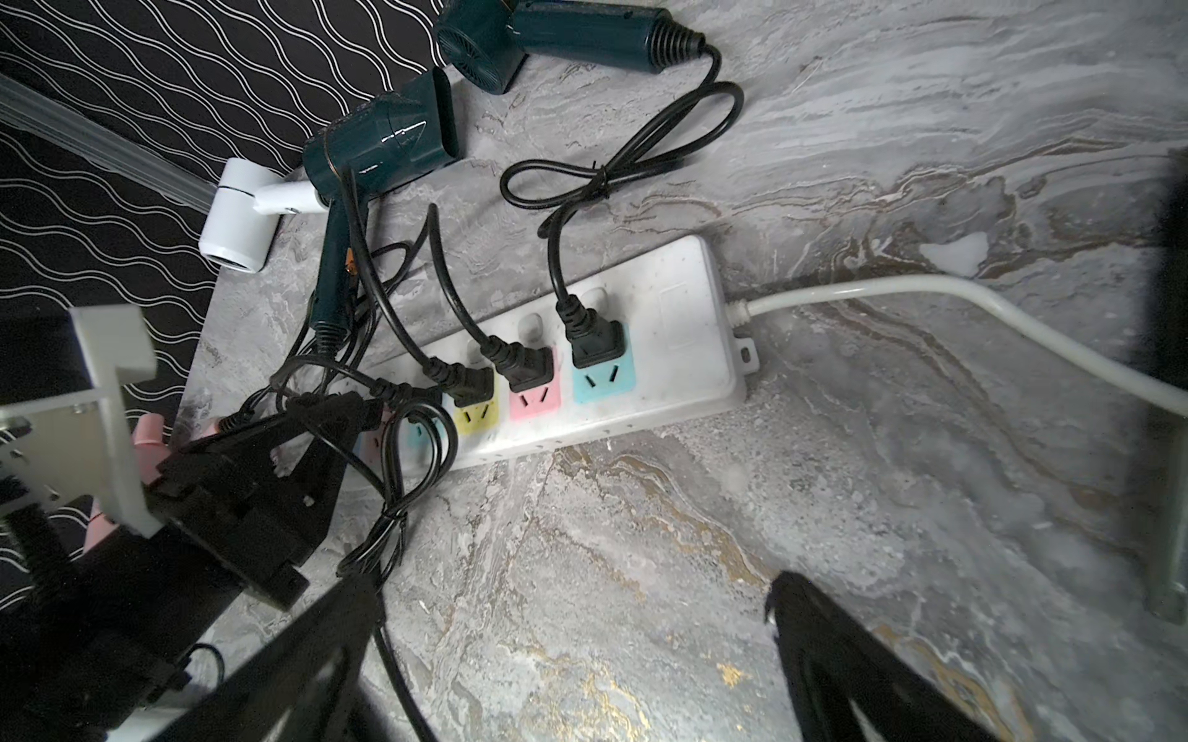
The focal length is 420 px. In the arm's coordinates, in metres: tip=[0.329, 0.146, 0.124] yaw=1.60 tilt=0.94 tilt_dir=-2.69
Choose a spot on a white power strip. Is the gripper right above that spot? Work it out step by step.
White power strip: at (674, 322)
Where the gripper would land: (712, 570)
Gap right in the image ≈ 0.001 m
Gap up in the image ≈ 0.101 m
Image right, in the arm's axes = (cos(yaw), sin(yaw)) = (cos(1.60), sin(1.60)) = (-0.029, 1.000)
Image up, in the arm's axes = (-sin(yaw), cos(yaw)) = (-1.000, -0.029)
Move = gap right × image right + gap up × image up = 0.001 × (-0.029, 1.000) + 0.101 × (-1.000, -0.029) = (-0.101, -0.002) m
New position = tip + move = (0.329, 0.146) + (-0.101, -0.002) = (0.228, 0.144) m
Distance to move = √((-0.101)² + (-0.002)²) = 0.101 m
Lined up (within 0.02 m)? 0.101 ≥ 0.02, so no
